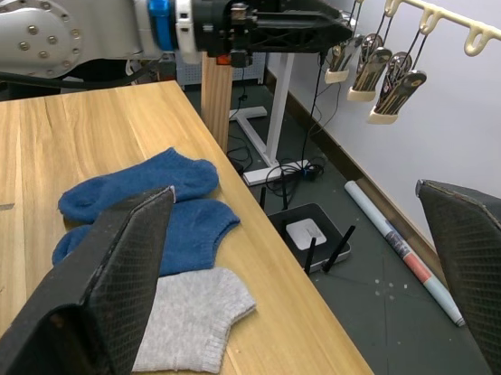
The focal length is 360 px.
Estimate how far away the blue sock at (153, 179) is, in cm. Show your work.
Physical size ≈ 18.4 cm
Endpoints: (59, 201), (214, 165)
Apparent size = √((214 - 59)² + (201 - 165)²) = 159 px
Depth = focal length × physical size / apparent size = 360 × 18.4 / 159 = 41.7 cm
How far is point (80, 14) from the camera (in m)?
0.235
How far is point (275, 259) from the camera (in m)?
0.397
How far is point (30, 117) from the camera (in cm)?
53.9
